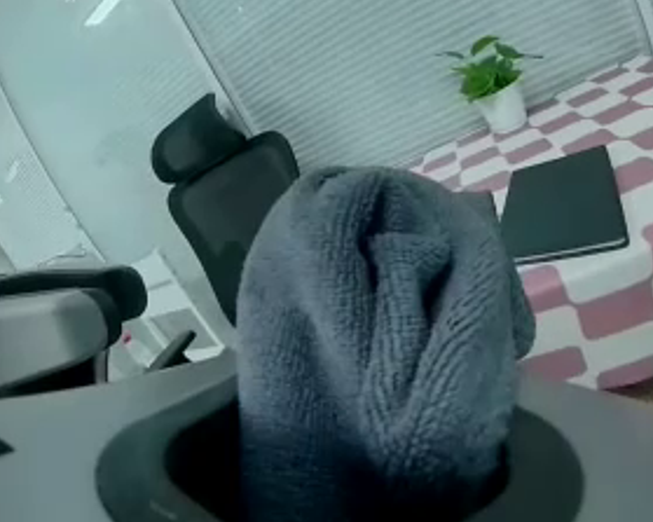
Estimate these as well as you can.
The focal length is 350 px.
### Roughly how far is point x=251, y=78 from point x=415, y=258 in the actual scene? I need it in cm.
99.5 cm.

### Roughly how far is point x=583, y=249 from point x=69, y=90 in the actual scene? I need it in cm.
159.5 cm.

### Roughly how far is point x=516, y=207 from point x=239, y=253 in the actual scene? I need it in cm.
79.1 cm.

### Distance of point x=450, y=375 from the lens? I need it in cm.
6.9 cm.

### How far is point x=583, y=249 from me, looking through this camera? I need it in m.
0.313 m.

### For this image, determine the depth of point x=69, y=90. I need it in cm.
107.8 cm.

